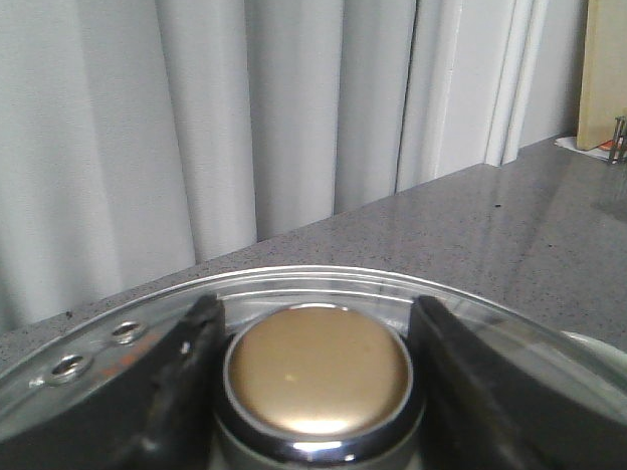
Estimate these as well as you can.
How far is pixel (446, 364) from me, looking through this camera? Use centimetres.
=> 8.7
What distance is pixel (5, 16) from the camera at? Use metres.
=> 0.316
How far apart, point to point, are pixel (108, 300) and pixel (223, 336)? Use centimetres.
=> 36.1
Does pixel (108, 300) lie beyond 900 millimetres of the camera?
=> nope
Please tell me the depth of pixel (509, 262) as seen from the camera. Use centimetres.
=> 51.7
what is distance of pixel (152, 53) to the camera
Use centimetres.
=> 37.5
